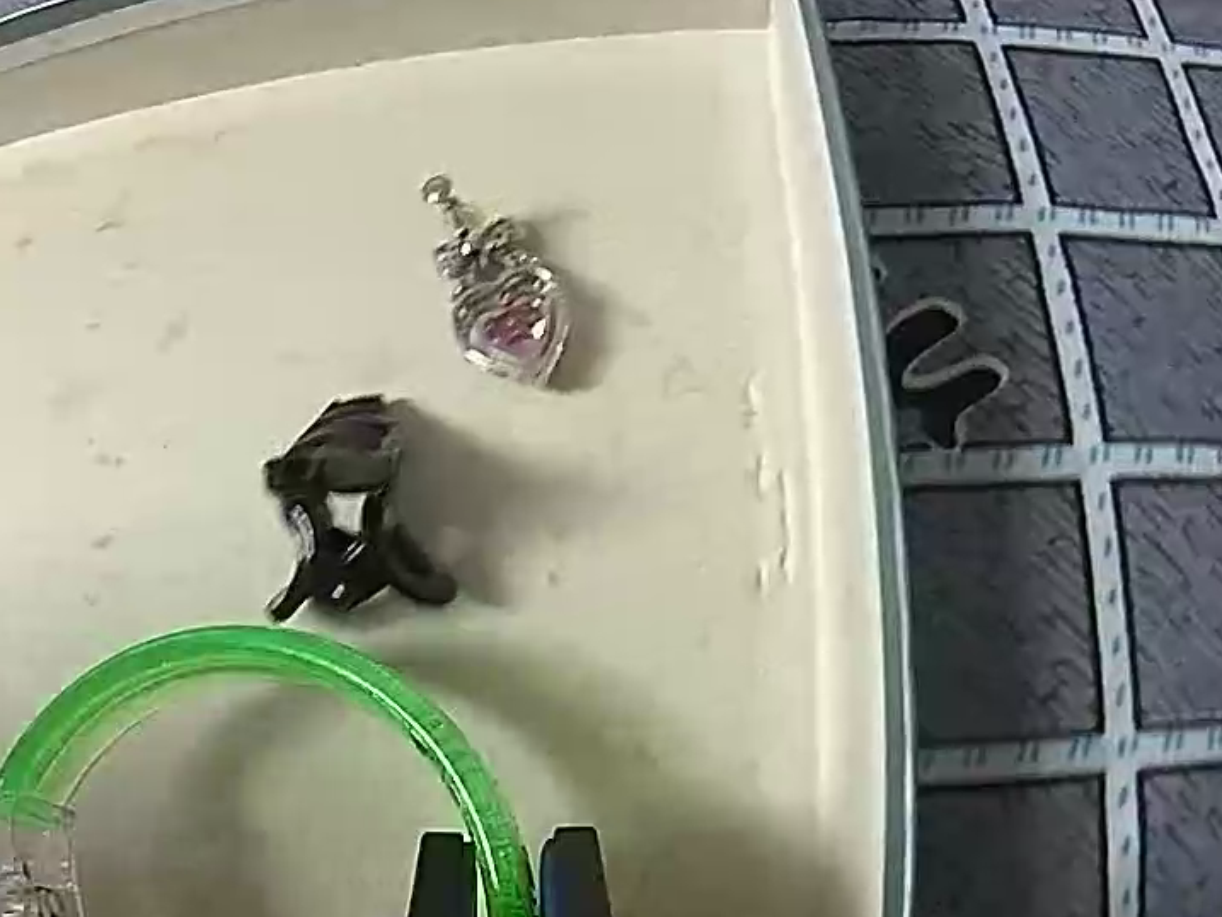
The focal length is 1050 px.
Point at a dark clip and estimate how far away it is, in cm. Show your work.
Location: (350, 459)
Edge pixels: (342, 401), (362, 605)
Apparent size = √((362 - 342)² + (605 - 401)²) = 205 px
Actual size ≈ 3.1 cm
Distance from the camera = focal length × actual size / apparent size = 1050 × 3.1 / 205 = 15.9 cm
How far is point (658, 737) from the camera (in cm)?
14.1
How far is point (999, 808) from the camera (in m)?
0.130
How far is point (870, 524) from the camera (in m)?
0.114
